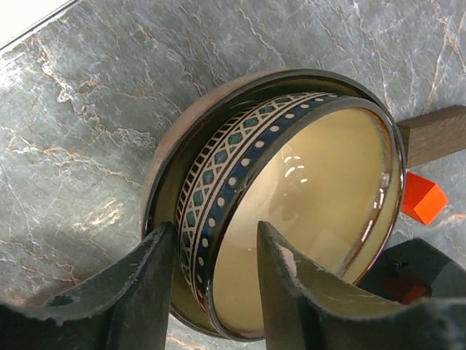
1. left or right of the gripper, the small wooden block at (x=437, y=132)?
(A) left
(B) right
B
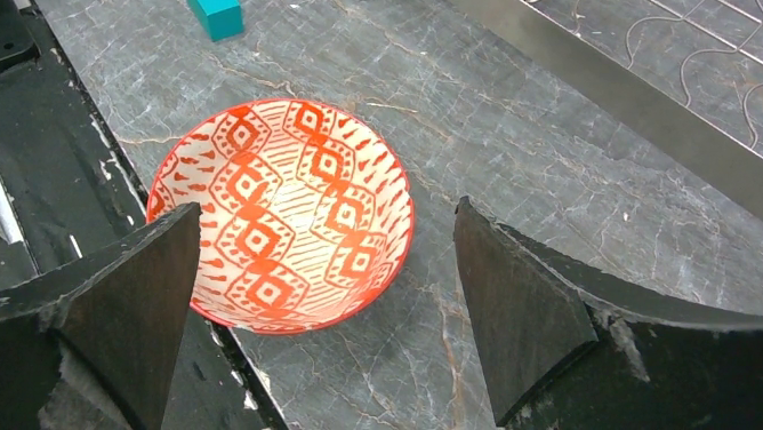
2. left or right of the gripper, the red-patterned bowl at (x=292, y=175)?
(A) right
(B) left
B
